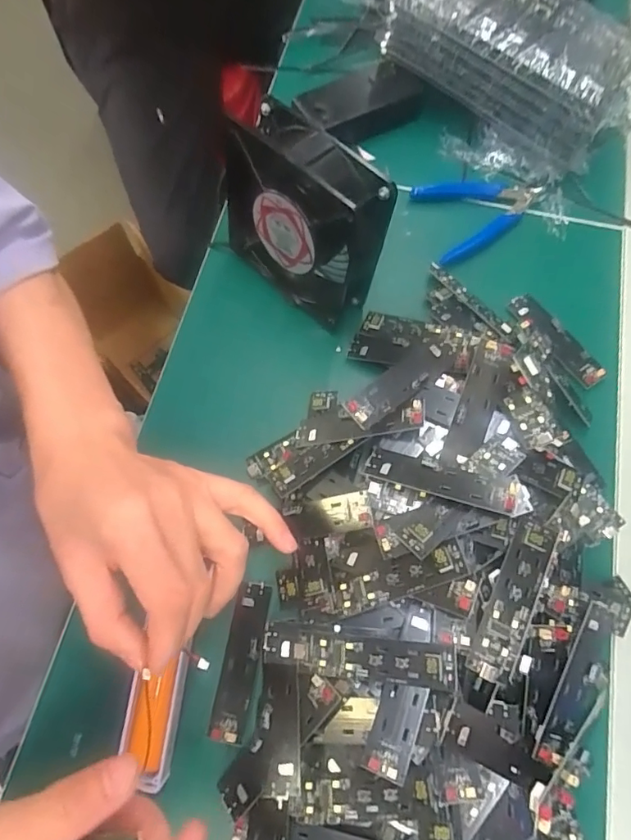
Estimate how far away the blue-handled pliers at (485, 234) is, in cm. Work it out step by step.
Opposite edges: (409, 191), (543, 190)
Physical size parallel to the image plane ≈ 11.8 cm
Size in pixels = √((543 − 409)² + (191 − 190)²) = 134 px
Focal length ≈ 510 px
Distance = focal length × physical size ÷ size in pixels = 510 × 11.8 ÷ 134 = 44.9 cm
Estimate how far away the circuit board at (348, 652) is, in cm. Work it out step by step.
Opposite edges: (263, 641), (456, 672)
Physical size parallel to the image plane ≈ 11.3 cm
Size in pixels = √((456 − 263)² + (672 − 641)²) = 195 px
Distance = focal length × physical size ÷ size in pixels = 510 × 11.3 ÷ 195 = 29.6 cm
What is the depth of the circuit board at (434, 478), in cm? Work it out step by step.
Opposite edges: (365, 465), (516, 499)
Physical size parallel to the image plane ≈ 9.5 cm
Size in pixels = √((516 − 365)² + (499 − 465)²) = 155 px
Distance = focal length × physical size ÷ size in pixels = 510 × 9.5 ÷ 155 = 31.3 cm
